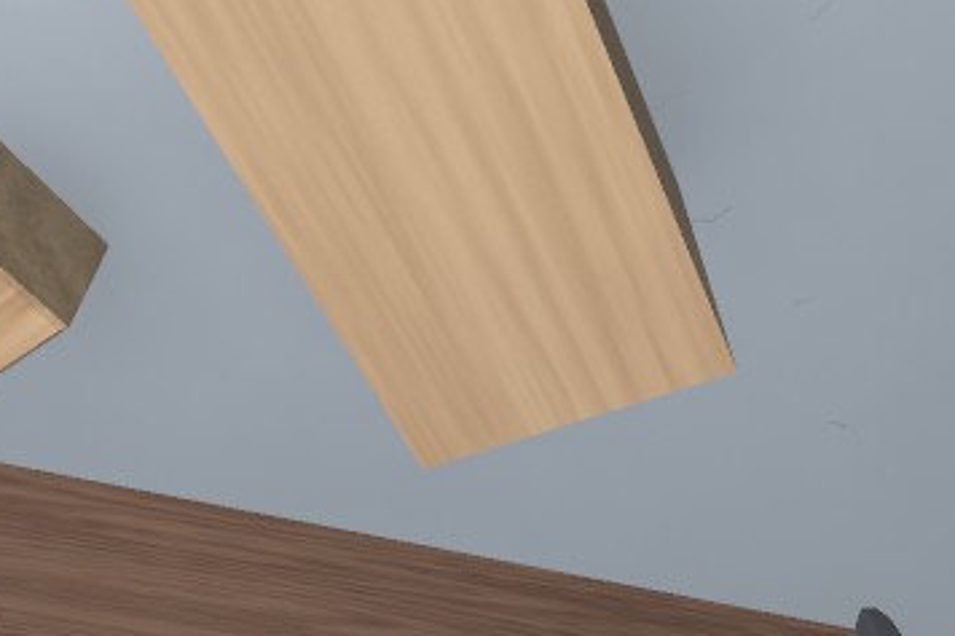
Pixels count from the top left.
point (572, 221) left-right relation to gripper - right
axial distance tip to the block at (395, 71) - 1.5 inches
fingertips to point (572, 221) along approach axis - 1.5 inches
